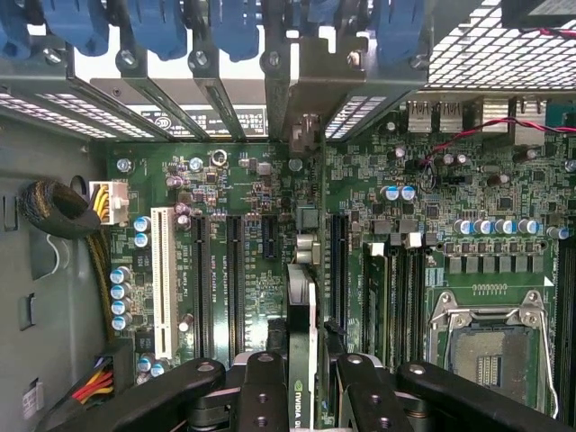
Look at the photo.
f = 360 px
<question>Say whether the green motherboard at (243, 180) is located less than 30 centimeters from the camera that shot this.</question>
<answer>yes</answer>
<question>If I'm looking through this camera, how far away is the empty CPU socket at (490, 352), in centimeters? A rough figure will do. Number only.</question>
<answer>22</answer>
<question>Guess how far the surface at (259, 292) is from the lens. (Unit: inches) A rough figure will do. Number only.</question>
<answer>8</answer>
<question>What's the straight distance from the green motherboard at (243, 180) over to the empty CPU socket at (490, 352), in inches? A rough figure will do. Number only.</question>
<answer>7</answer>
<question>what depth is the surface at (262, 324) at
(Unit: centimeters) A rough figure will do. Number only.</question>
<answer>21</answer>
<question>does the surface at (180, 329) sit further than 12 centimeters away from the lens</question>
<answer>yes</answer>
